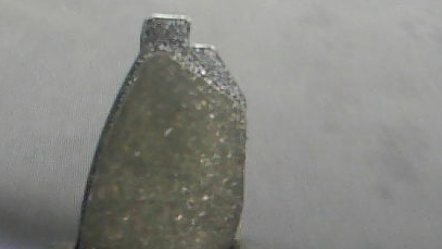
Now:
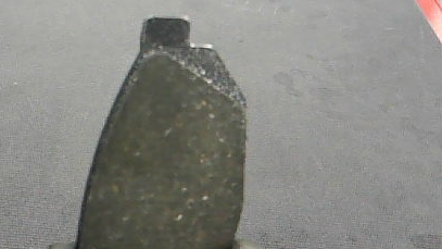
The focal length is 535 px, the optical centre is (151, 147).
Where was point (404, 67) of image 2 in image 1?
out of view
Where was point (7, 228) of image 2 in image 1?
hidden
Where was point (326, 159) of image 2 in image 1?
[438, 83]
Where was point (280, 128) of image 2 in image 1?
[400, 59]
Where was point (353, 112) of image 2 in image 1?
out of view
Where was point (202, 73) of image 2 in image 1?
moved
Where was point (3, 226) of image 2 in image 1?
hidden
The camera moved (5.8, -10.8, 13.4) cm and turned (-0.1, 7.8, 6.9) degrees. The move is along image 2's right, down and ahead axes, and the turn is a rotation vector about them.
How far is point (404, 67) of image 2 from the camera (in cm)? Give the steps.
Same point in image 1: out of view, so can't triangulate
Estimated depth ≈ 57.1 cm
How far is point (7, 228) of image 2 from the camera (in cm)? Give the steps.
Same point in image 1: hidden, so can't triangulate
Estimated depth ≈ 39.4 cm
